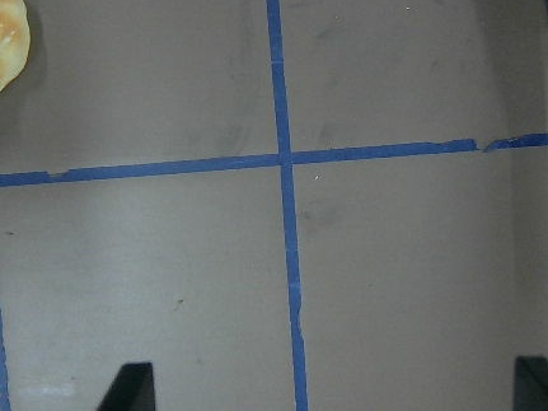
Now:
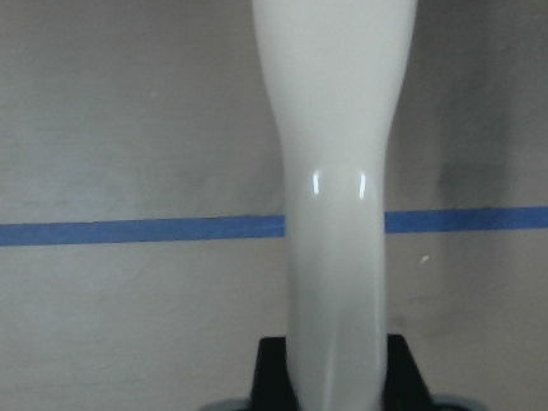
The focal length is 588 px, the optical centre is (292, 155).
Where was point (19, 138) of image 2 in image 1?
[103, 120]
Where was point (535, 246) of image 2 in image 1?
[377, 168]
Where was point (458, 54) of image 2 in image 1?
[324, 67]
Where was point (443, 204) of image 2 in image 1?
[324, 147]
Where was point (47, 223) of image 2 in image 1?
[116, 166]
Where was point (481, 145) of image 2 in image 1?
[341, 114]
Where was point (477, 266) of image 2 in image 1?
[347, 181]
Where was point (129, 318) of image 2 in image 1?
[159, 220]
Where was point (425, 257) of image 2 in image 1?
[318, 177]
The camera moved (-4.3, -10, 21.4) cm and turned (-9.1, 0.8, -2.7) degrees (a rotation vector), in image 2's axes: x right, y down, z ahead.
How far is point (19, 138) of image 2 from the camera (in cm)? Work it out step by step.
Match in image 1: (103, 120)
Lens distortion: small
Corrected for the turn = (103, 120) rotated by (9.1, -0.8, 2.7) degrees = (93, 15)
Shift in y = 15 - 138 = -123 px
Pixels from centre = 15 - 155 = -140 px
Depth = (focal length × move down - pixels from centre × move ahead) / shift = (588 × (-10) - (-140) × 21.4) / (-123) = (-5880 - (-2996)) / (-123) = -2884 / (-123) = 23.4 cm
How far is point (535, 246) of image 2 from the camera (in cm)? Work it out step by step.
Match in image 1: (377, 168)
Lens distortion: small
Corrected for the turn = (377, 168) rotated by (9.1, -0.8, 2.7) degrees = (371, 78)
Shift in y = 78 - 246 = -168 px
Pixels from centre = 78 - 155 = -77 px
Depth = (focal length × move down - pixels from centre × move ahead) / shift = (588 × (-10) - (-77) × 21.4) / (-168) = (-5880 - (-1647.8)) / (-168) = -4232.2 / (-168) = 25.2 cm
